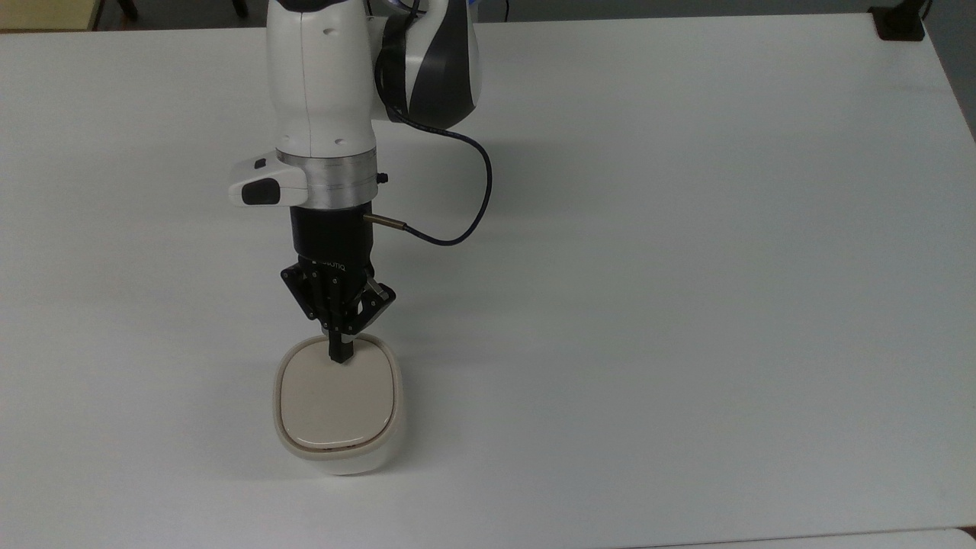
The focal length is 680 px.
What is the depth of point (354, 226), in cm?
61.5
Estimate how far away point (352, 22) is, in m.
0.539
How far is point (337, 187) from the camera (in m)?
0.584
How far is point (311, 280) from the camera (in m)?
0.660
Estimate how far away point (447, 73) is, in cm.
60.9
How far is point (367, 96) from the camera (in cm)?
57.2
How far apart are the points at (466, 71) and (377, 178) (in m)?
0.127
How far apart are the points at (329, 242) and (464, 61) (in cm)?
20.4
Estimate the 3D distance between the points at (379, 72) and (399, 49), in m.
0.027
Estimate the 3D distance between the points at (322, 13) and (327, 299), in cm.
27.3
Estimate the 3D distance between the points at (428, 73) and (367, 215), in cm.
14.0
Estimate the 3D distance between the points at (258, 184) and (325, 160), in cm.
6.2
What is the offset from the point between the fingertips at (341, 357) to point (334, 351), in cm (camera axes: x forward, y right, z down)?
-1.4, -0.5, -0.8
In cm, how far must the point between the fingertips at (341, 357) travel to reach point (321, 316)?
5.5
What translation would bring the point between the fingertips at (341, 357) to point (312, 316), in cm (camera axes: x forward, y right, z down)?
-2.1, -2.6, -4.4
